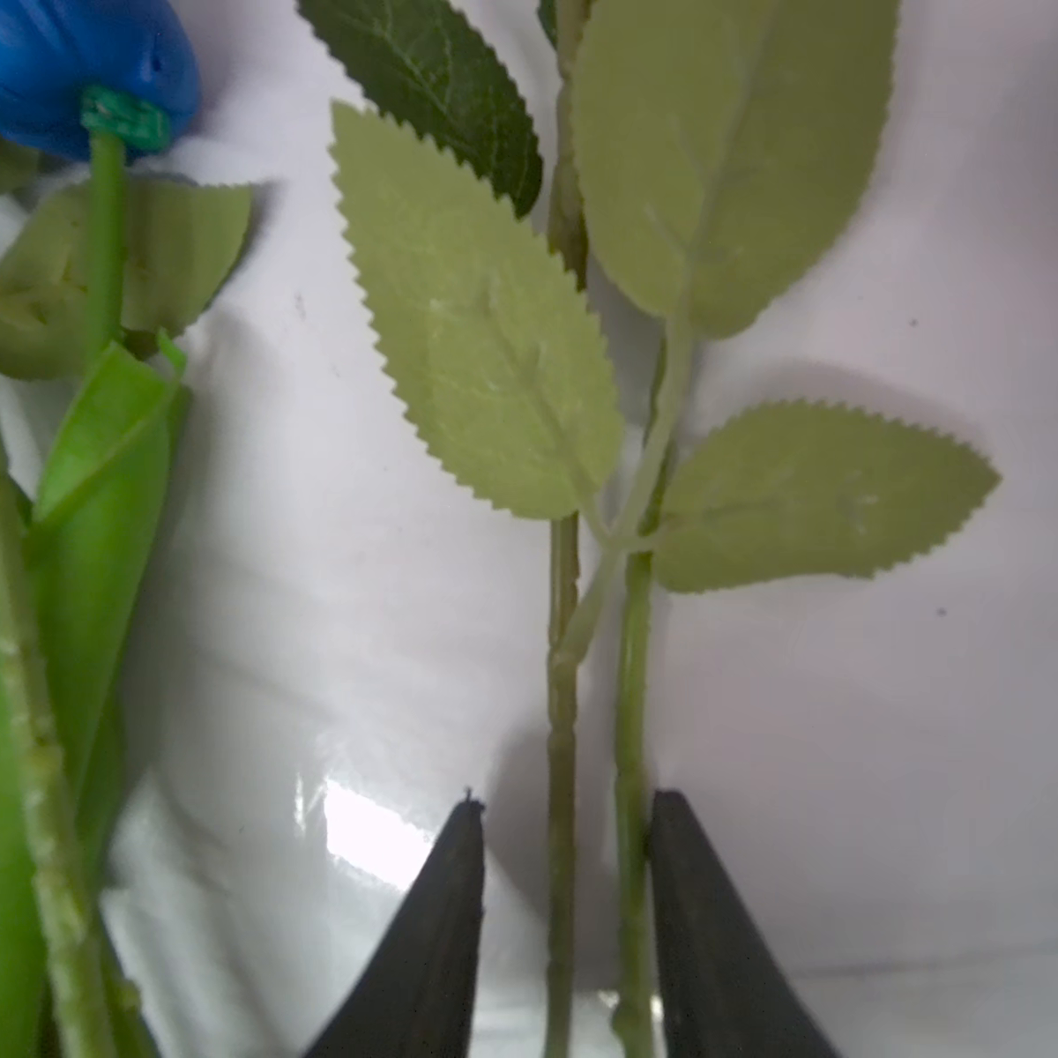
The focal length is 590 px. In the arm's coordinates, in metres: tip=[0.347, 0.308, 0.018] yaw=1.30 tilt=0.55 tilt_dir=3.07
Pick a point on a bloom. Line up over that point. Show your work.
Bloom: at (26, 49)
Spot straight below the gripper: (565, 842)
Offset right in the picture ≈ -0.075 m
Offset up in the picture ≈ 0.111 m
Picture right, in the arm's axes = (cos(yaw), sin(yaw)) = (cos(1.30), sin(1.30)) = (0.267, 0.964)
Picture up, in the arm's axes = (-sin(yaw), cos(yaw)) = (-0.964, 0.267)
Move = offset right × picture right + offset up × picture up = -0.075 × (0.267, 0.964) + 0.111 × (-0.964, 0.267) = (-0.127, -0.043) m
New position = tip + move = (0.347, 0.308) + (-0.127, -0.043) = (0.220, 0.265) m
Distance to move = √((-0.127)² + (-0.043)²) = 0.134 m
Already lined up (within 0.02 m)? 0.134 ≥ 0.02, so no
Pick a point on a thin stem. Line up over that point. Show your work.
Thin stem: at (48, 806)
Spot straight below the gripper: (565, 842)
Offset right in the picture ≈ -0.067 m
Offset up in the picture ≈ 0.012 m
Picture right, in the arm's axes = (cos(yaw), sin(yaw)) = (cos(1.30), sin(1.30)) = (0.267, 0.964)
Picture up, in the arm's axes = (-sin(yaw), cos(yaw)) = (-0.964, 0.267)
Move = offset right × picture right + offset up × picture up = -0.067 × (0.267, 0.964) + 0.012 × (-0.964, 0.267) = (-0.029, -0.061) m
New position = tip + move = (0.347, 0.308) + (-0.029, -0.061) = (0.318, 0.247) m
Distance to move = √((-0.029)² + (-0.061)²) = 0.068 m
Already lined up (within 0.02 m)? 0.068 ≥ 0.02, so no
